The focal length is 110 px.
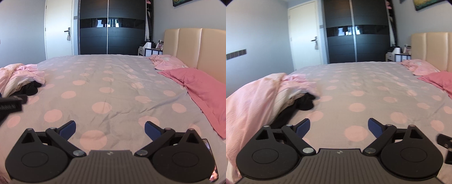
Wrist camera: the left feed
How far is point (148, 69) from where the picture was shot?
0.91m

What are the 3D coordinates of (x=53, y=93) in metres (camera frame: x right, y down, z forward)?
(-0.283, 0.006, 0.462)

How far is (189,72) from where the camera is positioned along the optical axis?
2.080 feet

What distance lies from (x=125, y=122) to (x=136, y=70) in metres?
0.61

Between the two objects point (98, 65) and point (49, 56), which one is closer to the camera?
point (98, 65)

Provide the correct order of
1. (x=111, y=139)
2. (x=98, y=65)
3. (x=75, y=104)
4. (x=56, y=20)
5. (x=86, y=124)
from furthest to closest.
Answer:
(x=56, y=20) > (x=98, y=65) > (x=75, y=104) > (x=86, y=124) > (x=111, y=139)

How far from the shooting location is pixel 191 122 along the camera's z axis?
312mm

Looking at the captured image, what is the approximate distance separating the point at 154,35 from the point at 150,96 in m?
2.26

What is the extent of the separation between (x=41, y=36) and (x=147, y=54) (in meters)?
2.48

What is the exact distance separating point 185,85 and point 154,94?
292mm

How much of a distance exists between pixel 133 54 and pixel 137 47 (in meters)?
0.19

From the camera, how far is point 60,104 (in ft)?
1.28

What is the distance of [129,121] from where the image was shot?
0.33 meters

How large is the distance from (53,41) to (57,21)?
20.47 inches

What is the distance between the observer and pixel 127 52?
2.43m

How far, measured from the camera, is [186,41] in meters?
0.95

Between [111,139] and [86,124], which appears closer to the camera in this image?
[111,139]

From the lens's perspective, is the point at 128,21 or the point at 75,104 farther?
the point at 128,21

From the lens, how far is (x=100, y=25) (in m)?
2.15

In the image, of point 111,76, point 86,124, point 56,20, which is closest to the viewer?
point 86,124

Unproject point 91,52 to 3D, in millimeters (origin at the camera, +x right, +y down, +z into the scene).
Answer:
(-513, -937, 2441)

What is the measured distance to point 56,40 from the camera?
87.12 inches

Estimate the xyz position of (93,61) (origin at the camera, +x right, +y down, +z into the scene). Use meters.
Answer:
(-0.208, -0.336, 1.137)
